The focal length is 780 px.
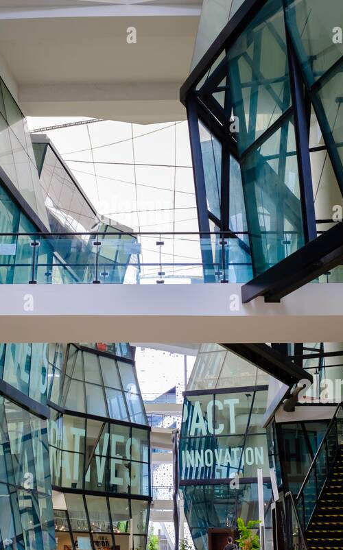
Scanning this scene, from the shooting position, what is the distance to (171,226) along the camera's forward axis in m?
44.0

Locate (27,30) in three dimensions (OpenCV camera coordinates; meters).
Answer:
(-4.07, -6.93, 21.80)

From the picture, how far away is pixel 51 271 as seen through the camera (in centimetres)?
1406

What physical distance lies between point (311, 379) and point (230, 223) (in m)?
4.47

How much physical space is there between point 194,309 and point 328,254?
2998 mm

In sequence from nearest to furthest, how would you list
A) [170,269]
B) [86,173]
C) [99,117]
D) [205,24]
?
[170,269], [205,24], [99,117], [86,173]

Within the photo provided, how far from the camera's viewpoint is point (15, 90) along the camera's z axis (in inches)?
968

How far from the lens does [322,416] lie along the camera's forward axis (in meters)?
26.0

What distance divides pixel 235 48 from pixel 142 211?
28.5 meters

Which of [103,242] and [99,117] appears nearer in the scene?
[103,242]

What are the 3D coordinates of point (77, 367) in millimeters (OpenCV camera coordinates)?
(-4708, 4623, 39073)

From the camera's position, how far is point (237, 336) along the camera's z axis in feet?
48.0

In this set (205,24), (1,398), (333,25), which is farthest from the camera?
(1,398)

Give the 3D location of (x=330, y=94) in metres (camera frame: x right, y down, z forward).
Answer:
(2.39, -2.71, 11.81)

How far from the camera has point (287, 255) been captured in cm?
1266

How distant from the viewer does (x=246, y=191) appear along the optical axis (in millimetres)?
14572

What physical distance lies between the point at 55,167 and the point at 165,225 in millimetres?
11527

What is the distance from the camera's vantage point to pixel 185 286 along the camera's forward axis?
535 inches

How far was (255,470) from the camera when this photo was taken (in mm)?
36117

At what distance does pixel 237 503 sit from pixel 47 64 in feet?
71.1

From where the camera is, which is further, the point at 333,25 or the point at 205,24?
the point at 205,24

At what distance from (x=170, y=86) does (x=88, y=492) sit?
66.9 ft
